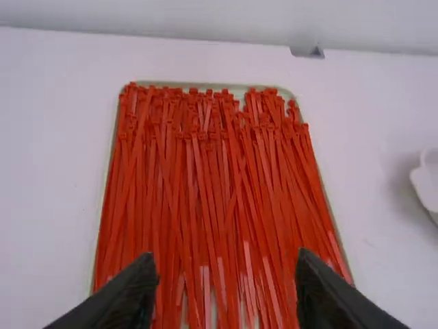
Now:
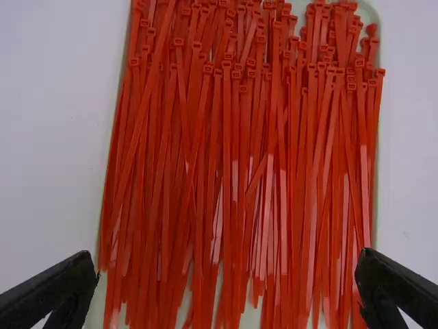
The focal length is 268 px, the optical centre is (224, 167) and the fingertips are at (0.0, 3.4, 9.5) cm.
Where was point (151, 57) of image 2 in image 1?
[135, 132]
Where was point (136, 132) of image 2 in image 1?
[126, 184]
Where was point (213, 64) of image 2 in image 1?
[183, 132]
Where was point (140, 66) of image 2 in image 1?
[127, 139]
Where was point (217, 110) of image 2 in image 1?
[190, 163]
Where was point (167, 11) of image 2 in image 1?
[145, 104]
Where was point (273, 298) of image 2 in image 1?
[268, 316]
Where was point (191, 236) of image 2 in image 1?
[181, 268]
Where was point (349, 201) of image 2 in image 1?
[308, 209]
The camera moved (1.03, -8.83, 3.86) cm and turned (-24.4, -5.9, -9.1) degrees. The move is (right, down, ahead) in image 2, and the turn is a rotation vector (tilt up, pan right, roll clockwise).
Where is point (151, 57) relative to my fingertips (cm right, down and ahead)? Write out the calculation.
Match in image 1: (135, 132)
Lens distortion: small
Without the rotation = (135, 132) rotated by (24.4, 5.9, 9.1) degrees = (170, -10)
Shift in y = -10 − 57 = -67 px
Pixels from centre = -10 − 167 = -177 px
Depth = (focal length × move down − pixels from centre × move ahead) ÷ shift = (268 × (-8.83) − (-177) × 3.86) ÷ (-67) = (-2366.44 − (-683.22)) ÷ (-67) = -1683.22 ÷ (-67) = 25.1 cm
Right of the camera = (x − centre x) × depth ÷ focal length = (151 − 224) × 25.1 ÷ 268 = -6.8 cm
Down from the camera = (y − centre y) × depth ÷ focal length = (57 − 167) × 25.1 ÷ 268 = -10.3 cm
Offset = (right, down, depth) − fingertips = (-6.8, -10.3, 25.1) − (0.0, 3.4, 9.5) = (-6.8, -13.7, 15.6) cm
If I closed now, would that point be between the fingertips? no
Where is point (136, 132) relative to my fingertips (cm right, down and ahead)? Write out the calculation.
Match in image 1: (126, 184)
Lens distortion: small
Without the rotation = (126, 184) rotated by (24.4, 5.9, 9.1) degrees = (158, 52)
Shift in y = 52 − 132 = -80 px
Pixels from centre = 52 − 167 = -115 px
Depth = (focal length × move down − pixels from centre × move ahead) ÷ shift = (268 × (-8.83) − (-115) × 3.86) ÷ (-80) = (-2366.44 − (-443.9)) ÷ (-80) = -1922.54 ÷ (-80) = 24.0 cm
Right of the camera = (x − centre x) × depth ÷ focal length = (136 − 224) × 24.0 ÷ 268 = -7.9 cm
Down from the camera = (y − centre y) × depth ÷ focal length = (132 − 167) × 24.0 ÷ 268 = -3.1 cm
Offset = (right, down, depth) − fingertips = (-7.9, -3.1, 24.0) − (0.0, 3.4, 9.5) = (-7.9, -6.5, 14.5) cm
If I closed now, would that point be between the fingertips? no
